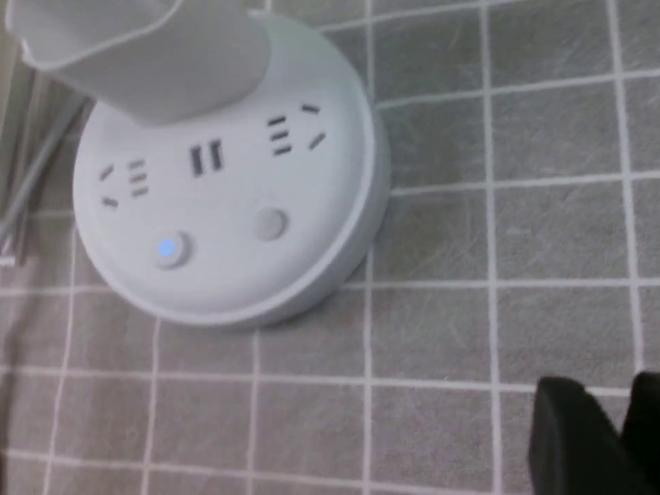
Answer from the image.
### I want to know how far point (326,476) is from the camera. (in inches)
Somewhere near 10 in.

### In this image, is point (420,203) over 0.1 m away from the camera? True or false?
True.

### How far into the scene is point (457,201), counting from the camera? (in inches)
Looks like 10 in.

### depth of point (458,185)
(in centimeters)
It's 25 cm away.

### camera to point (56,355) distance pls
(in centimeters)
Somewhere near 29 cm.

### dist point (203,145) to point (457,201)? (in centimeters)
Best guess: 11 cm.

